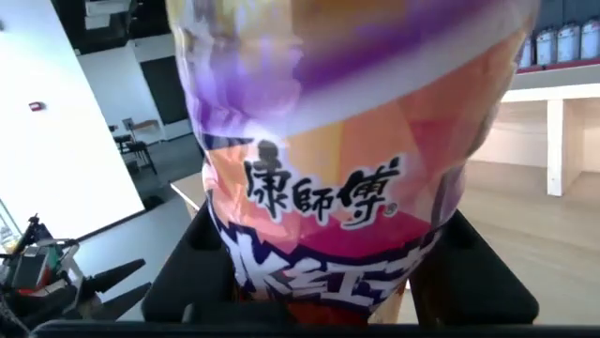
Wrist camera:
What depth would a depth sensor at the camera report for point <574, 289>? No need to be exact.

12 in

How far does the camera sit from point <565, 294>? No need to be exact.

12 in

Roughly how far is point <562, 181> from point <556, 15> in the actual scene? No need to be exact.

70 in

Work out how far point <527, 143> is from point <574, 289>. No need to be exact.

13 in

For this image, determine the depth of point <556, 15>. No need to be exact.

64 in

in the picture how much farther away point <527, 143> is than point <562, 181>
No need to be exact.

4 in

